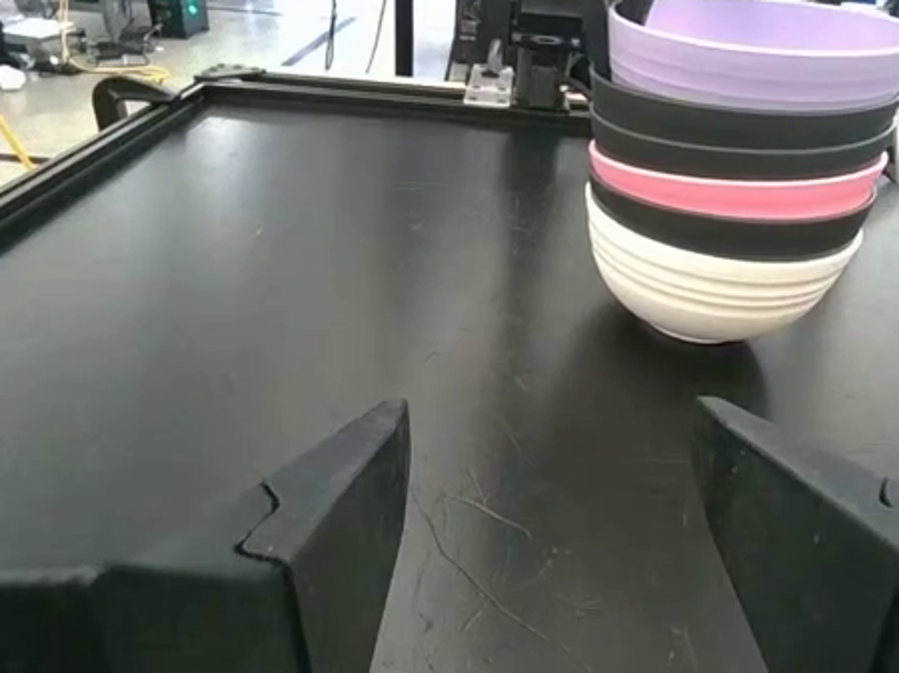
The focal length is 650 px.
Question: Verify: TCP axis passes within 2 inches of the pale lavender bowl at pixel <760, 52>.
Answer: No

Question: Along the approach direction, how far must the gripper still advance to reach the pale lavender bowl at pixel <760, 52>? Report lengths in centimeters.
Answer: For the fingertips to be even with the pale lavender bowl at pixel <760, 52>, the arm must advance 16.4 centimeters.

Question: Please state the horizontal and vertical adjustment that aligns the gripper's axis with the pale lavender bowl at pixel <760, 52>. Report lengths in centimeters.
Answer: In the tool frame, pointing the fingers straight at the pale lavender bowl at pixel <760, 52> calls for a shift of 8.8 centimeters right and 6.7 centimeters up.

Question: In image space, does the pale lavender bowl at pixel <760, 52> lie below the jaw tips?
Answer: No.

